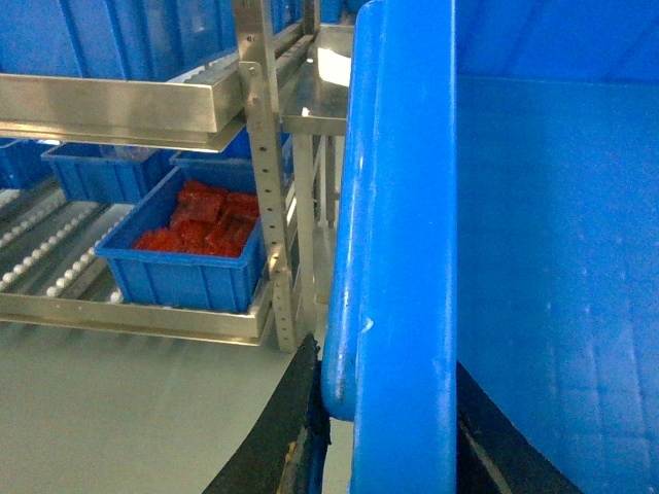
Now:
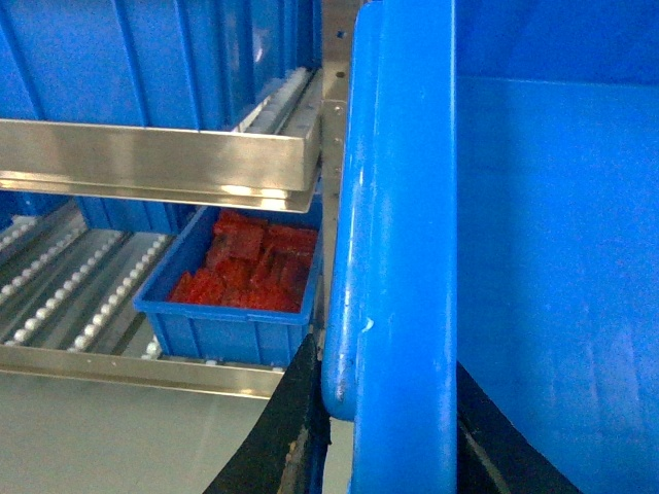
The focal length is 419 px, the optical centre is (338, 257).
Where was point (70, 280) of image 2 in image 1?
[47, 242]
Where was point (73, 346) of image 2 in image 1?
[45, 294]
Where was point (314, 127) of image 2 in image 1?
[226, 80]
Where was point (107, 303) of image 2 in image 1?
[79, 261]
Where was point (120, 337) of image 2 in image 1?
[87, 286]
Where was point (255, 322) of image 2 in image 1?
[201, 266]
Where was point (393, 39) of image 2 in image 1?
moved
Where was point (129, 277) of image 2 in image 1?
[100, 239]
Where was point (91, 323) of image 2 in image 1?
[62, 277]
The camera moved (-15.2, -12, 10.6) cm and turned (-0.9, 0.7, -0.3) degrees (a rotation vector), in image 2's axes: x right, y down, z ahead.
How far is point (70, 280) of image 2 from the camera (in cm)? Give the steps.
Same point in image 1: (47, 242)
Lens distortion: small
Without the rotation = (47, 242) rotated by (0.9, -0.7, 0.3) degrees = (39, 234)
Parallax in y = 234 − 280 = -46 px
Pixels from centre = 234 − 257 = -23 px
Depth = (focal length × move down − pixels from centre × move ahead) ÷ parallax = (419 × (-12) − (-23) × 10.6) ÷ (-46) = (-5028 − (-243.8)) ÷ (-46) = -4784.2 ÷ (-46) = 104.0 cm
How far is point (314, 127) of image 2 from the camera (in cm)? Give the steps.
Same point in image 1: (226, 80)
Lens distortion: small
Without the rotation = (226, 80) rotated by (0.9, -0.7, 0.3) degrees = (221, 71)
Parallax in x = 221 − 314 = -93 px
Pixels from centre = 221 − 338 = -117 px
Depth = (focal length × move right − pixels from centre × move ahead) ÷ parallax = (419 × (-15.2) − (-117) × 10.6) ÷ (-93) = (-6368.8 − (-1240.2)) ÷ (-93) = -5128.6 ÷ (-93) = 55.1 cm
